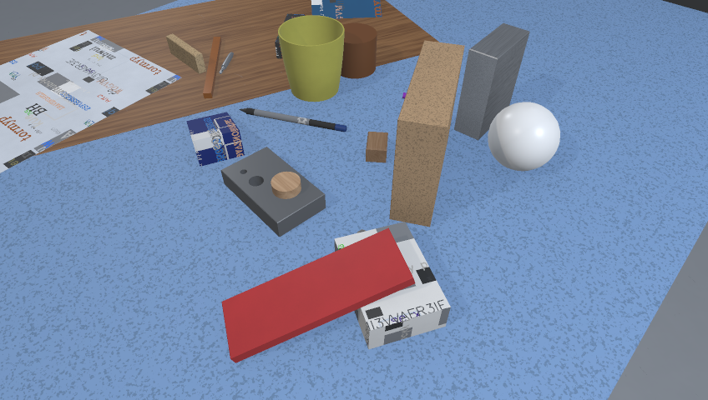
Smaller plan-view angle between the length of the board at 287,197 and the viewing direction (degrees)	42
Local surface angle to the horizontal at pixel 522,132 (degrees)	48
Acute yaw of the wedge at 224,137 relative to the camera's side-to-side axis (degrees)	67
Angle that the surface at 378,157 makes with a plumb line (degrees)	0
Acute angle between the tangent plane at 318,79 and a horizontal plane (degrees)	83
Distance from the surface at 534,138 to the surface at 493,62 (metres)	0.083
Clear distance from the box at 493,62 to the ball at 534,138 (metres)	0.014
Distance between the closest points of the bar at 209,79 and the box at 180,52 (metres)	0.003
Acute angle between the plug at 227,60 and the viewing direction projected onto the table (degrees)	7
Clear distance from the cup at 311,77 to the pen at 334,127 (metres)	0.038
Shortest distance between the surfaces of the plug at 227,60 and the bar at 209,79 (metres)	0.004
